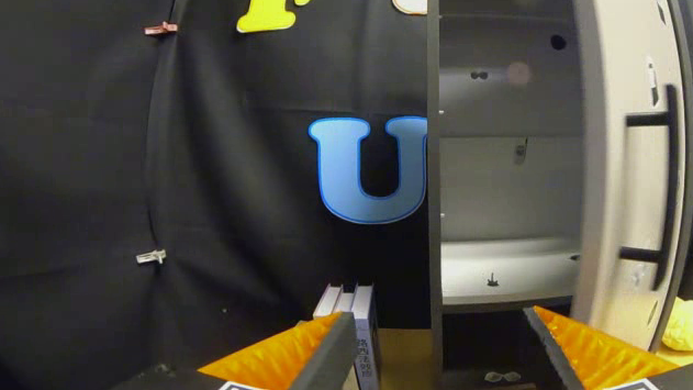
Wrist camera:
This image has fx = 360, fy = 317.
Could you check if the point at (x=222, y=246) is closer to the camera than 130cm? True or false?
true
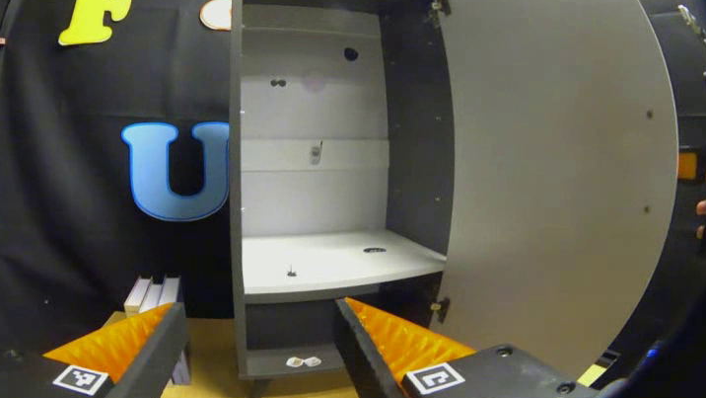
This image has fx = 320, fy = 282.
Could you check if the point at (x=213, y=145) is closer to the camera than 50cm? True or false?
false
